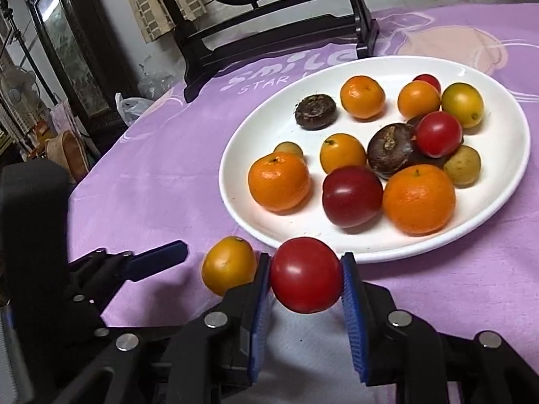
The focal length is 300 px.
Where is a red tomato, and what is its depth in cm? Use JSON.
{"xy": [306, 274], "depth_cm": 10.7}
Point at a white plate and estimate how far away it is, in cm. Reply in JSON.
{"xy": [505, 102], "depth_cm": 20.2}
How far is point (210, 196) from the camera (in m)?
0.283
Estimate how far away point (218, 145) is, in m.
0.351
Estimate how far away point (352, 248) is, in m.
0.184
